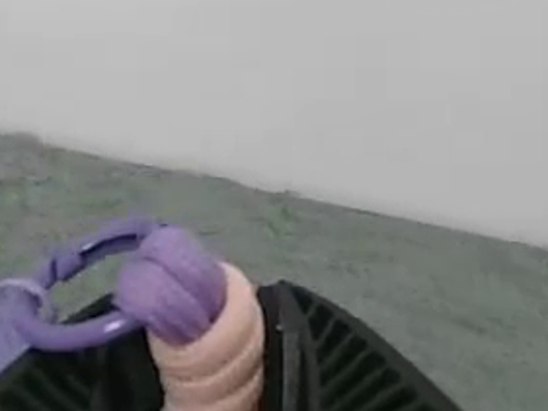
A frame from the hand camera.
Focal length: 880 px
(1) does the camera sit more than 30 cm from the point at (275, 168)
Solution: yes
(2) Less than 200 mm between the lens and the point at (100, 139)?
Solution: no
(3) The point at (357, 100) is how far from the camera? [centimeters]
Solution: 46.5 cm
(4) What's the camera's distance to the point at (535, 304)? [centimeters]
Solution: 50.1 cm
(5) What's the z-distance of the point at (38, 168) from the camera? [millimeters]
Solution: 448 mm
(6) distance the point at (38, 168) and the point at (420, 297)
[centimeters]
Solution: 21.1 cm
